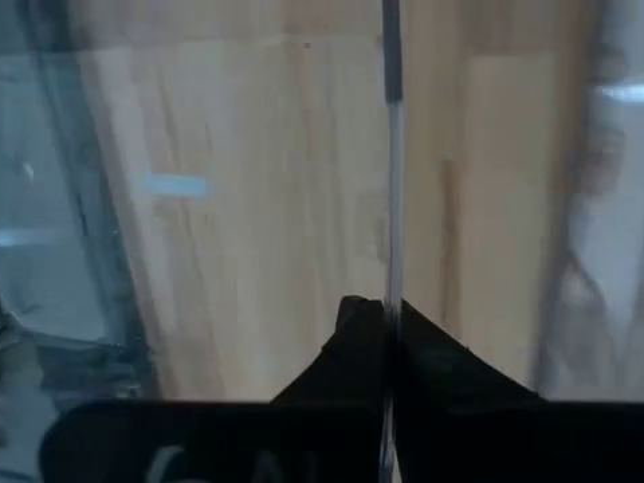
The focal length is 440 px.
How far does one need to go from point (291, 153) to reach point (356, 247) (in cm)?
6.9

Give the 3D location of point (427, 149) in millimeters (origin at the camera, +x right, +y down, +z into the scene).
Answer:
(58, -50, 234)

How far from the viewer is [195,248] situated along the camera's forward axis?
31.6 centimetres

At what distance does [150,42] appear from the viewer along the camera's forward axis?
0.904 feet

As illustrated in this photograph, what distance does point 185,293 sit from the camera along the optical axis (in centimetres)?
33.4

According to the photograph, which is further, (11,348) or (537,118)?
(11,348)

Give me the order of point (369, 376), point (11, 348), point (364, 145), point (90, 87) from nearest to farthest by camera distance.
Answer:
point (369, 376)
point (364, 145)
point (90, 87)
point (11, 348)

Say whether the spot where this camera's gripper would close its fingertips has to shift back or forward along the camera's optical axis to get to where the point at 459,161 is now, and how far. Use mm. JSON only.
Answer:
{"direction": "forward", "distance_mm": 122}

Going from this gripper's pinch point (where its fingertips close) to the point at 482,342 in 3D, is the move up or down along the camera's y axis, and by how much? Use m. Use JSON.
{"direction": "down", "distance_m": 0.043}

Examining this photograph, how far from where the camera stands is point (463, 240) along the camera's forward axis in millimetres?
245

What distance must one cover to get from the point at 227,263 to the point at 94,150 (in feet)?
0.403

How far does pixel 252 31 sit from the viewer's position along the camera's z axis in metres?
0.248

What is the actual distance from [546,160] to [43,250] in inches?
13.84

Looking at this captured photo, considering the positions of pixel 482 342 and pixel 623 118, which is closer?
pixel 623 118

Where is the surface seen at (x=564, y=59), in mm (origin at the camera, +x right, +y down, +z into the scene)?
(114, -85, 196)

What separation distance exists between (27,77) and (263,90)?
0.545ft

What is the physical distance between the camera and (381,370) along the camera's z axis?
69 mm

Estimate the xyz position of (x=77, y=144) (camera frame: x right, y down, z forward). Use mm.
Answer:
(-169, -67, 310)

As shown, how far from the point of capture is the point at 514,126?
8.45 inches

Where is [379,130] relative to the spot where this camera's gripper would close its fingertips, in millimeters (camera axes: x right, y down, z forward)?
(15, -82, 132)

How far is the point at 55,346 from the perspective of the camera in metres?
0.367

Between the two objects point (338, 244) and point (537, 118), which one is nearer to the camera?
point (537, 118)

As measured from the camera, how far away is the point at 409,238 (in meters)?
0.255

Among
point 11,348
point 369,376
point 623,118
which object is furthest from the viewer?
point 11,348

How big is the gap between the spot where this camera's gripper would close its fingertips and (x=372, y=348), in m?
0.034

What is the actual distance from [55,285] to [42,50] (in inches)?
6.66

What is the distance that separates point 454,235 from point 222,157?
0.502 ft
